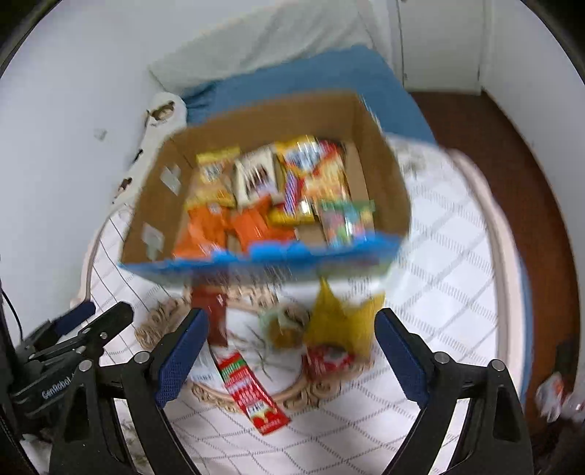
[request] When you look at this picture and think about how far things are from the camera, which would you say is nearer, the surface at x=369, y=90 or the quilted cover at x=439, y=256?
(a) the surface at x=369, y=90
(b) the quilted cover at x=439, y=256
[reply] b
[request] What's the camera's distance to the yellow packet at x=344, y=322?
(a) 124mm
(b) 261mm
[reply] b
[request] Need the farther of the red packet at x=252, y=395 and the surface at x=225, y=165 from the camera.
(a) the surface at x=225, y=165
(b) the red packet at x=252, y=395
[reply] a
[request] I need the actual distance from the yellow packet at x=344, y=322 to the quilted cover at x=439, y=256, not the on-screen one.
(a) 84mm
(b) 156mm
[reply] b
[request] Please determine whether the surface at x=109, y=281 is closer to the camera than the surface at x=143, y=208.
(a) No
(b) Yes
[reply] a
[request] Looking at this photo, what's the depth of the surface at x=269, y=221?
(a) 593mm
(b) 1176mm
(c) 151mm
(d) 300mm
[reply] d
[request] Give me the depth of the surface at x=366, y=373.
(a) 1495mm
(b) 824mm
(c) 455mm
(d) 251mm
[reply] d
